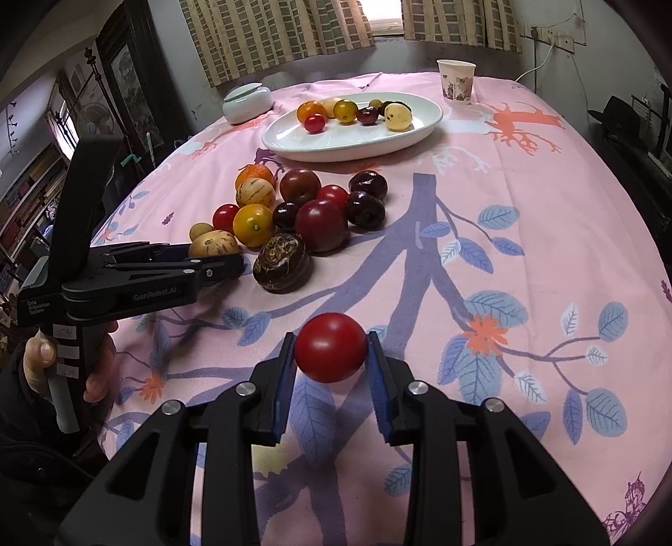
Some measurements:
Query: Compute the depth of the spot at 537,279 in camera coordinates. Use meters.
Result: 0.137 meters from the camera.
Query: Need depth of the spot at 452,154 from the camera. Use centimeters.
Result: Its depth is about 24.7 centimeters.
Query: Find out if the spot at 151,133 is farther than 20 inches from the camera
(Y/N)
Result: Y
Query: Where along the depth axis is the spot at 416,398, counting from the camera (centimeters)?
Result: Somewhere near 6.9 centimeters.
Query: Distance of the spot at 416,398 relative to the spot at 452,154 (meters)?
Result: Best guess: 0.272 meters.
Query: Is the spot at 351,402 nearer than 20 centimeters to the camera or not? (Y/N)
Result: Y
